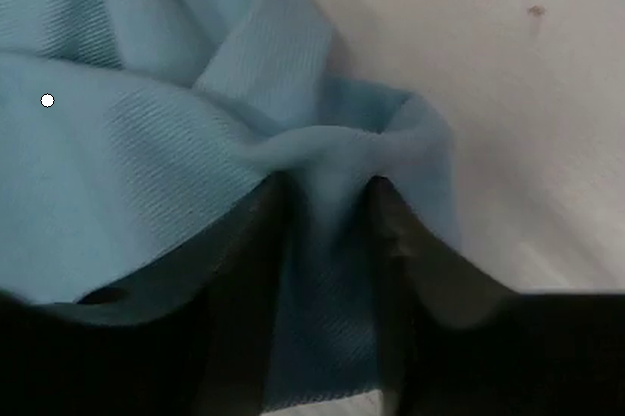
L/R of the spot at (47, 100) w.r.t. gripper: Left
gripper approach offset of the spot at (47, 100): 28mm
